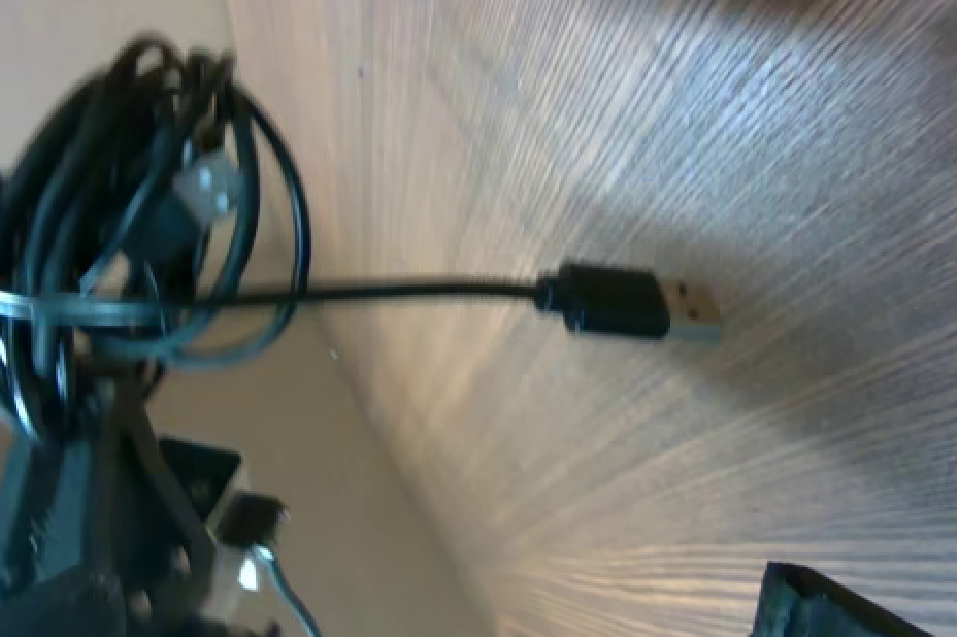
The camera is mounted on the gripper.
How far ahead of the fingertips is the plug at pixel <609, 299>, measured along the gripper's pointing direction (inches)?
Estimated 3.8 in.

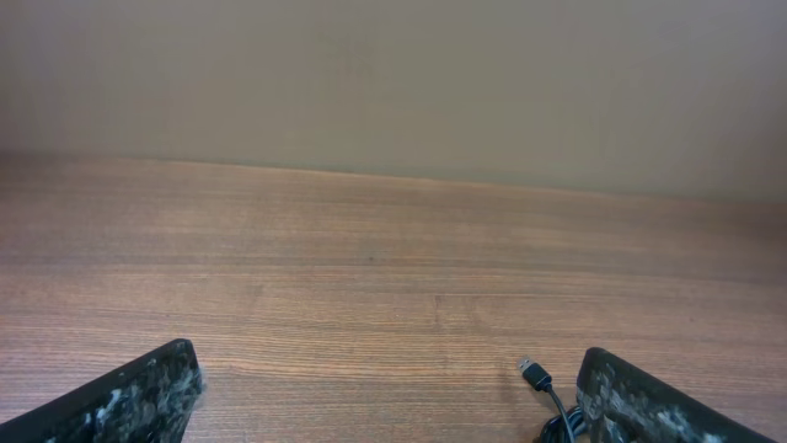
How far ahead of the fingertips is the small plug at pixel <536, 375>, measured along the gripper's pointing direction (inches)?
Estimated 6.0 in.

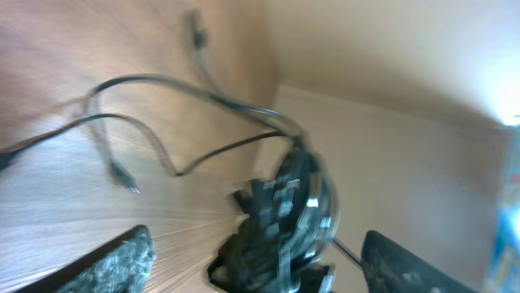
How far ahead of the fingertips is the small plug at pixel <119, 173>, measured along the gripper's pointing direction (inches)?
Estimated 7.5 in.

